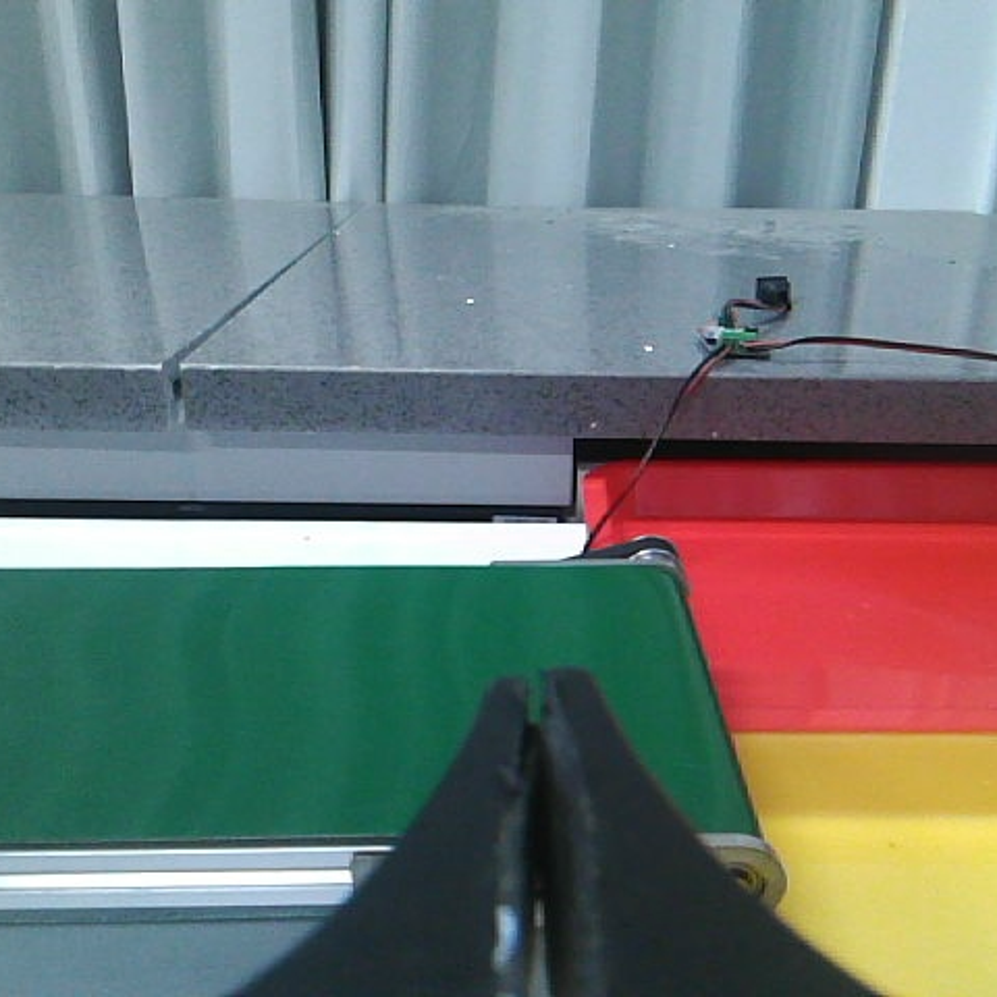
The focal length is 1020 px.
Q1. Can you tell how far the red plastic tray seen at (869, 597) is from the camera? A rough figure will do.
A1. Its depth is about 52cm.

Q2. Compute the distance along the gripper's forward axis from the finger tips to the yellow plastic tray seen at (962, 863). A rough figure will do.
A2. The yellow plastic tray seen at (962, 863): 19cm.

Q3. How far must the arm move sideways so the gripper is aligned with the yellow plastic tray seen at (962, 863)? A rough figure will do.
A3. 14cm right or so.

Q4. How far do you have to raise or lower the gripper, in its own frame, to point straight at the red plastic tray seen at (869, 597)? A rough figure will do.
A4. The gripper should go 17cm down.

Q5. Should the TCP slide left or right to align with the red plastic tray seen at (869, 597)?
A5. Hmm, right.

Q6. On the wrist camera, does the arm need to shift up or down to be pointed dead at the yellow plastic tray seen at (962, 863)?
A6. Down, in its own frame.

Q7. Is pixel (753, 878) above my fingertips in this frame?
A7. No.

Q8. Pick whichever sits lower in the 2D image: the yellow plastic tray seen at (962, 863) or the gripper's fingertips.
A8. The yellow plastic tray seen at (962, 863) is lower in the 2D image.

